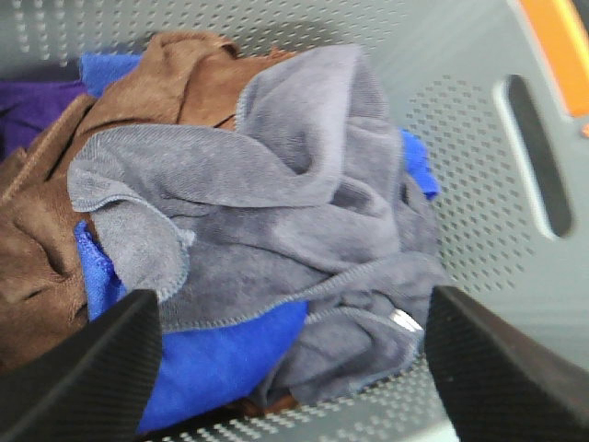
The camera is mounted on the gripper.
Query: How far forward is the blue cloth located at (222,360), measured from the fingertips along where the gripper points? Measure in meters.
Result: 0.11
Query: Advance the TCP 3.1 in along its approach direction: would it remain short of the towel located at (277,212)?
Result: Yes.
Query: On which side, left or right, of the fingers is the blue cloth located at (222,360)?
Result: left
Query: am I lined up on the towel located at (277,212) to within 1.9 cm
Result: No.
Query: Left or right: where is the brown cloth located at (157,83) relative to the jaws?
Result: left
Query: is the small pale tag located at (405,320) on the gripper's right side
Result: Yes.
